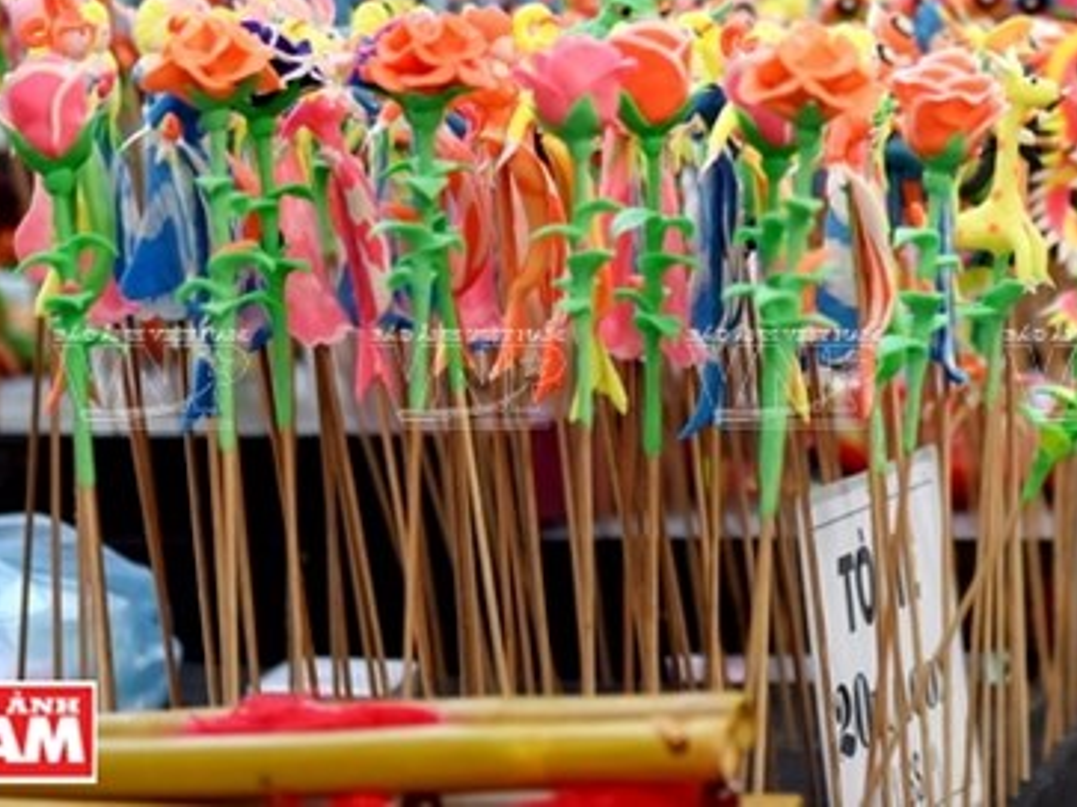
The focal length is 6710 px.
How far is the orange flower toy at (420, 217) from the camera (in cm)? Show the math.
Edges: (422, 8), (422, 409)
True span ≈ 23.1 cm
Apparent span = 409 − 8 = 401 px
Depth = focal length × true span / apparent span = 6710 × 23.1 / 401 = 386.5 cm
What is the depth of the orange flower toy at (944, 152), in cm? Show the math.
Edges: (942, 44), (916, 445)
True span ≈ 24.0 cm
Apparent span = √((942 − 916)² + (445 − 44)²) = 402 px
Depth = focal length × true span / apparent span = 6710 × 24.0 / 402 = 400.6 cm
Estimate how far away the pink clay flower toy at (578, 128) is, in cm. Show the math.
Edges: (568, 32), (573, 423)
True span ≈ 22.5 cm
Apparent span = √((573 − 568)² + (423 − 32)²) = 391 px
Depth = focal length × true span / apparent span = 6710 × 22.5 / 391 = 386.1 cm
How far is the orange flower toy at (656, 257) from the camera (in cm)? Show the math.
Edges: (633, 22), (658, 459)
True span ≈ 25.1 cm
Apparent span = √((658 − 633)² + (459 − 22)²) = 438 px
Depth = focal length × true span / apparent span = 6710 × 25.1 / 438 = 384.5 cm
